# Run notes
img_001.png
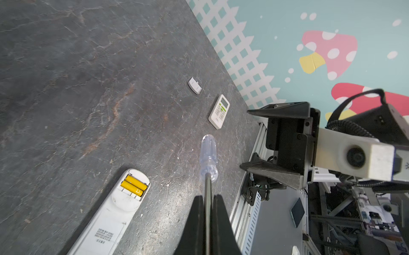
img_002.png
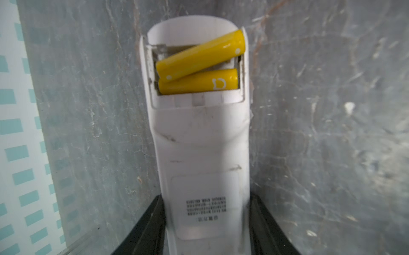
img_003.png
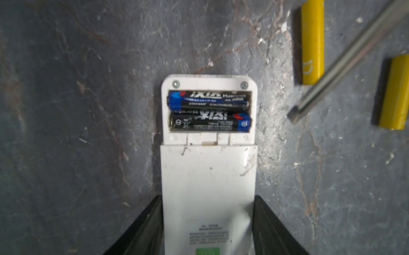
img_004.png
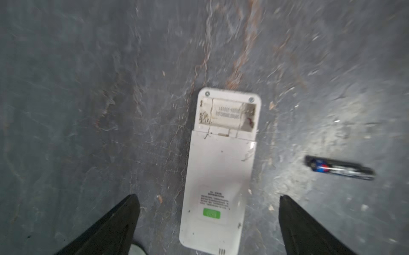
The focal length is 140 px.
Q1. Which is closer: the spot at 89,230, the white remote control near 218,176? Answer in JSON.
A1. {"answer": "spot at 89,230"}

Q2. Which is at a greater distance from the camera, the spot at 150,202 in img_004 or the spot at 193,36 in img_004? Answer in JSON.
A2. {"answer": "spot at 150,202 in img_004"}

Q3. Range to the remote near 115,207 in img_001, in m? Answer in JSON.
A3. {"answer_m": 0.241}

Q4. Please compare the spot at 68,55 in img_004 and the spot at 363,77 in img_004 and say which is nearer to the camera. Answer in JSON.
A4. {"answer": "spot at 363,77 in img_004"}

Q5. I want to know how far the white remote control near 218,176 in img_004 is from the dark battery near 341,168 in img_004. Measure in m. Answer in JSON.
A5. {"answer_m": 0.101}

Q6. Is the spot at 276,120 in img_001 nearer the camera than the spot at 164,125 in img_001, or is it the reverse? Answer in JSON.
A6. {"answer": "spot at 276,120 in img_001"}

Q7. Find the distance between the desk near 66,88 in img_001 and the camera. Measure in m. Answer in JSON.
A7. {"answer_m": 0.253}

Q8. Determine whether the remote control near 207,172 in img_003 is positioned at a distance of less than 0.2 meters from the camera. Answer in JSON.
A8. {"answer": true}

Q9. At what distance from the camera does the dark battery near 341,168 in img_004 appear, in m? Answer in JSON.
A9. {"answer_m": 0.119}

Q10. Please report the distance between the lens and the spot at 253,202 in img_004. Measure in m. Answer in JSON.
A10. {"answer_m": 0.138}

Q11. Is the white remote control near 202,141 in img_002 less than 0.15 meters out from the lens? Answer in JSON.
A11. {"answer": true}

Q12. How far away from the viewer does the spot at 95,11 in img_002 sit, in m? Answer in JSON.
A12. {"answer_m": 0.148}

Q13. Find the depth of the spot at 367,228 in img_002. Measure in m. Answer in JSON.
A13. {"answer_m": 0.072}

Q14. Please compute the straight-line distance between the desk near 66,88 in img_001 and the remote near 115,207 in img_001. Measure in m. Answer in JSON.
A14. {"answer_m": 0.214}

